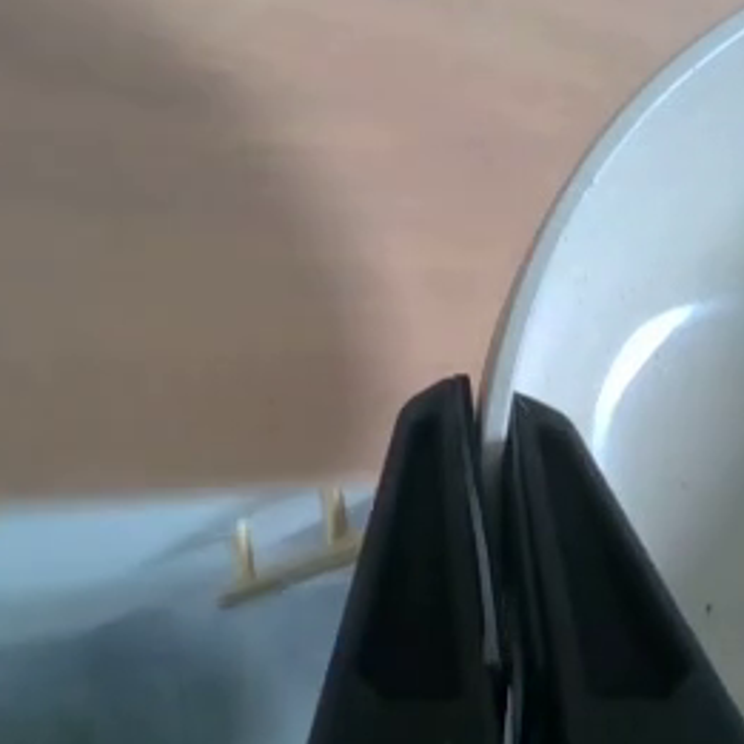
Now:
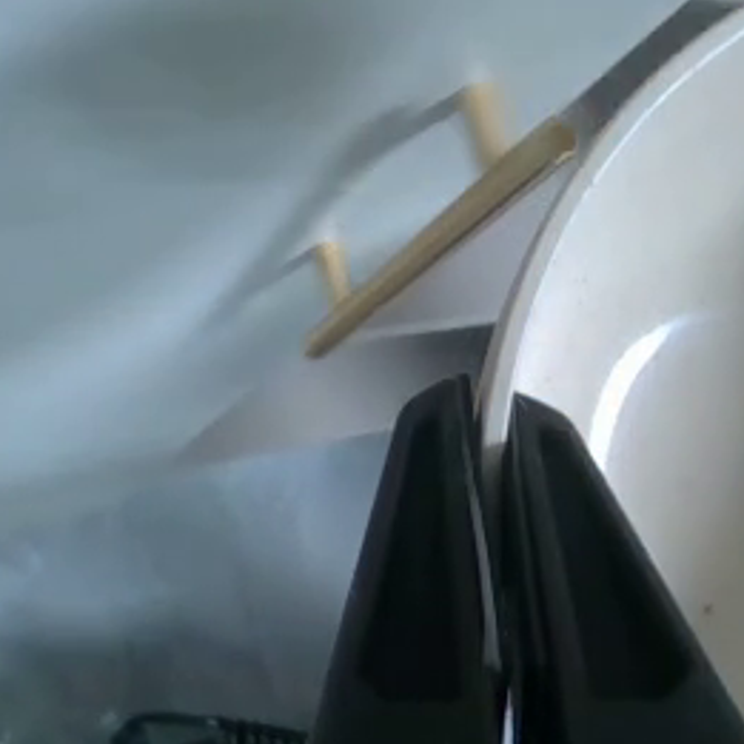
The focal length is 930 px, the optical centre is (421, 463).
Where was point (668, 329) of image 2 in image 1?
moved
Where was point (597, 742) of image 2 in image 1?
on the gripper
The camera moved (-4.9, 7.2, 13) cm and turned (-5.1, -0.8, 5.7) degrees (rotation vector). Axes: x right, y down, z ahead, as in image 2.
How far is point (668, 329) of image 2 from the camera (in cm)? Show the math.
In image 1: it moved, so can't triangulate
Depth by eye ≈ 15.1 cm
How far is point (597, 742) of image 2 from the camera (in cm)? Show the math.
In image 1: it moves with the camera, so can't triangulate
Depth by eye ≈ 7.3 cm
